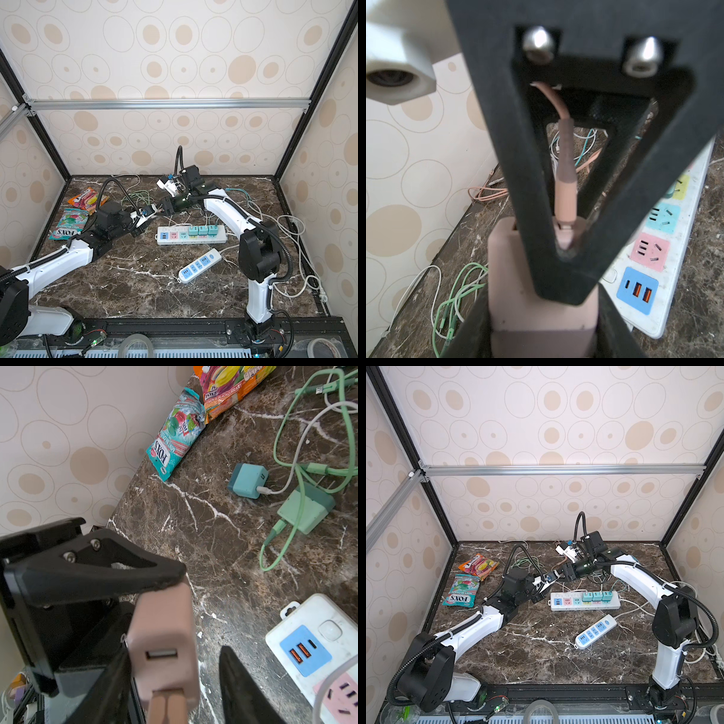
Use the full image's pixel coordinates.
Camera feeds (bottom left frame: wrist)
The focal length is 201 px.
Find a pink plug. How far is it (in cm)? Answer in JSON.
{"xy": [168, 707], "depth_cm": 7.4}
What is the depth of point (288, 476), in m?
0.278
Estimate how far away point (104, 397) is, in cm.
49.3
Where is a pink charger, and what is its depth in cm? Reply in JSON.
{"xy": [164, 623], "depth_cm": 7.6}
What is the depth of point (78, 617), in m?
0.136
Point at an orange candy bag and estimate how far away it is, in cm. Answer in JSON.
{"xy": [232, 385], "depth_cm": 34.6}
